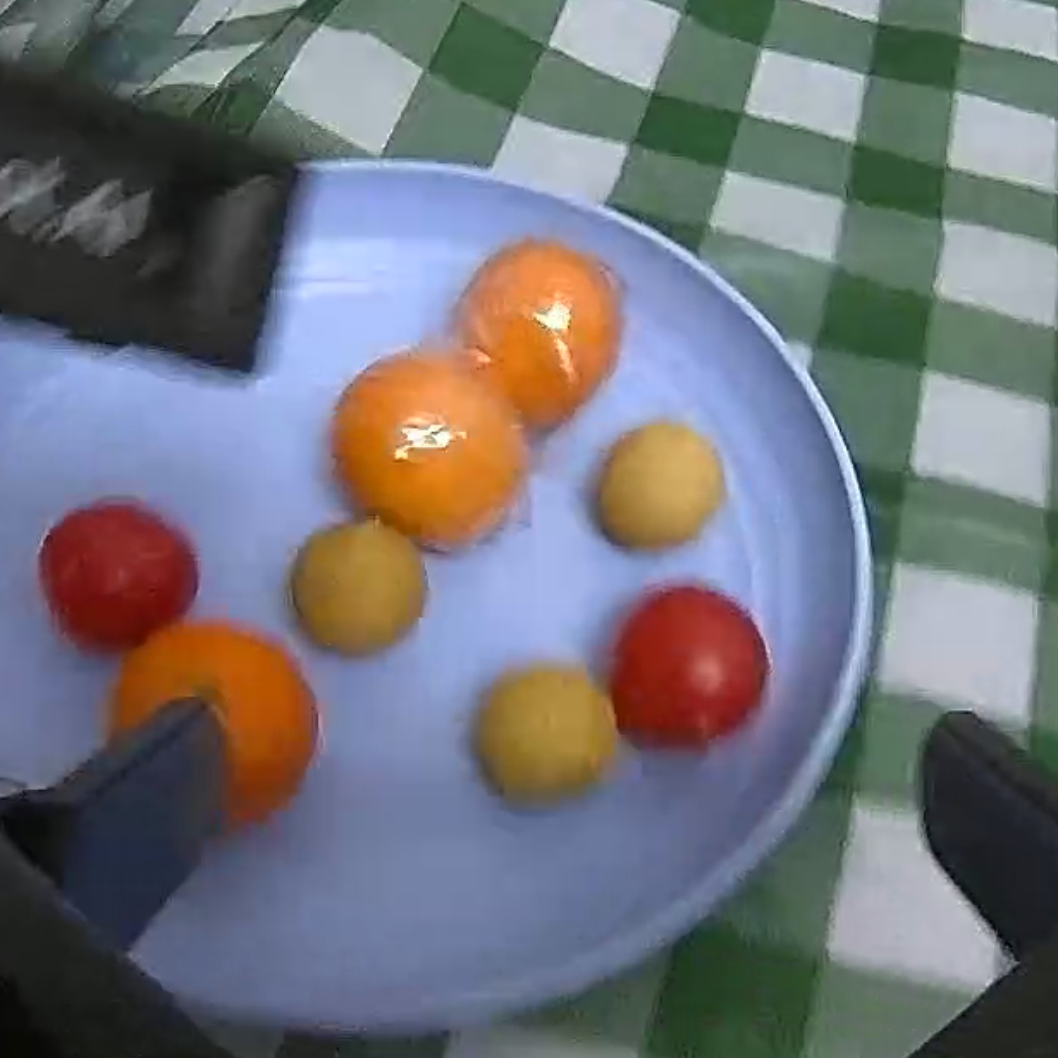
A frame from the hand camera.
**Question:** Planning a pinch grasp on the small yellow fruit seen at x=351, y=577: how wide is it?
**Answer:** 27 mm.

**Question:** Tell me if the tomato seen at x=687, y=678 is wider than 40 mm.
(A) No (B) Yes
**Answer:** (A)

